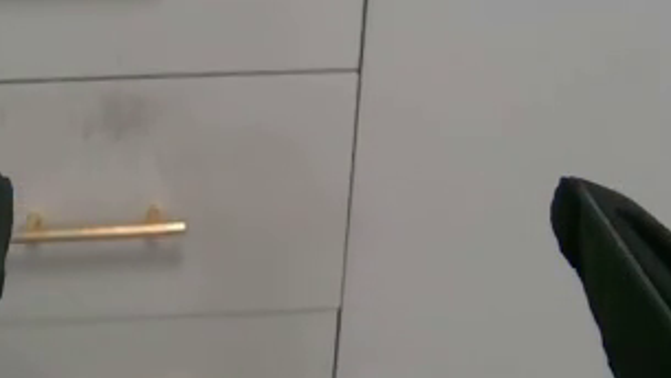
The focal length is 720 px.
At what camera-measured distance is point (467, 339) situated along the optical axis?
71.8 centimetres

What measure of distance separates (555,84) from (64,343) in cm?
47.0

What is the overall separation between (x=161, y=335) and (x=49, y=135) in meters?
0.226

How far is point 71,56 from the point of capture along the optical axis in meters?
0.480

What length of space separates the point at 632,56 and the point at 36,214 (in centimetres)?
46.8

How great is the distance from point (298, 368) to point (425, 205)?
8.48 inches

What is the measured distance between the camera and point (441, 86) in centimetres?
55.1

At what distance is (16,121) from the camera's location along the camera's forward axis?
49.6 centimetres

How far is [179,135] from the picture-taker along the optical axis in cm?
53.0

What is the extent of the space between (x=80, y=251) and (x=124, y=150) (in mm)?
106

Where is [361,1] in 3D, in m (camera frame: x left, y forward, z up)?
(-0.016, 0.500, 0.128)

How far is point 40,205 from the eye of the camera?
1.767ft

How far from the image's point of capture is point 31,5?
455mm

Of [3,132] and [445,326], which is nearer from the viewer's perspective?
[3,132]

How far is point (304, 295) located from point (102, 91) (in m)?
0.262

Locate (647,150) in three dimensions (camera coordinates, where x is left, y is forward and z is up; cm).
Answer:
(-24.9, 62.3, 3.1)

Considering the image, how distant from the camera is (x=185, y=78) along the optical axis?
506 millimetres

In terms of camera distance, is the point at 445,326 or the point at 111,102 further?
the point at 445,326

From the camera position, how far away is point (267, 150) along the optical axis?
0.552m

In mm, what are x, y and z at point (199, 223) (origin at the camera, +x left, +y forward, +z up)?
(112, 578, -28)
